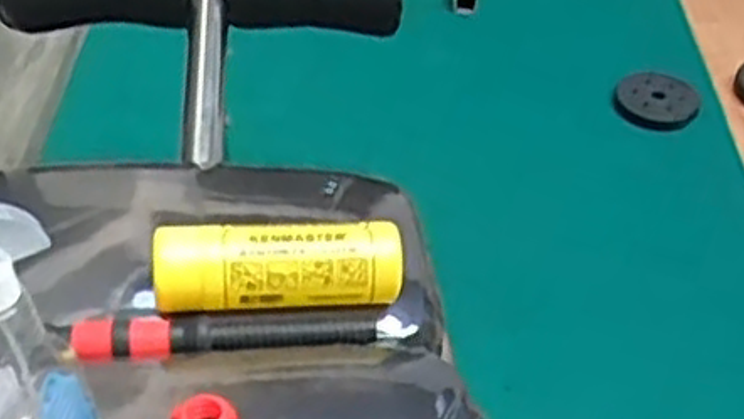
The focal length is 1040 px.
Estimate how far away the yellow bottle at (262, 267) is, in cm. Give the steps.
Opposite edges: (152, 270), (404, 260)
Physical size: about 20.4 cm
Size in the image = sqrt((404 - 152)^2 + (270 - 260)^2) = 252 px
Distance from the camera = focal length * physical size / size in the image = 1040 * 20.4 / 252 = 84.2 cm
